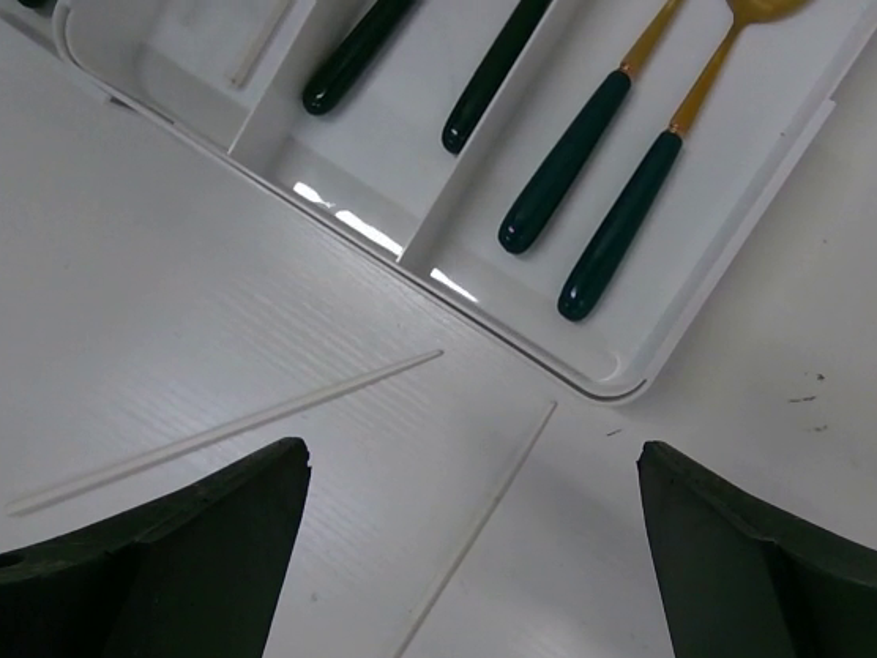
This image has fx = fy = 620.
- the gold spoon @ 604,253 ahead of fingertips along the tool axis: 11.6 cm
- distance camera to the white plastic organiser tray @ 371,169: 26.6 cm
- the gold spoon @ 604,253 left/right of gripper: right
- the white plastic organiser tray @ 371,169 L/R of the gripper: left
